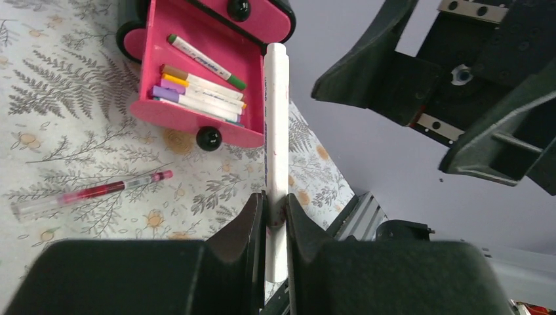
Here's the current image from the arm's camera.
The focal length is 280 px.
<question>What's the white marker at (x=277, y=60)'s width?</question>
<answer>1.2 cm</answer>
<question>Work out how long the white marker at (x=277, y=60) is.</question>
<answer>11.5 cm</answer>
